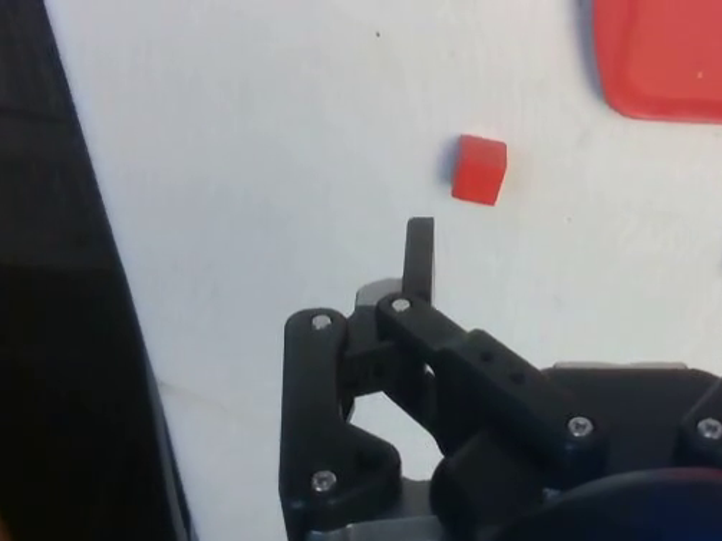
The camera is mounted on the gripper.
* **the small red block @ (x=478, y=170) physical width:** 1.2 inches.
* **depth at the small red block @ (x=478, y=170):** 20.8 inches.
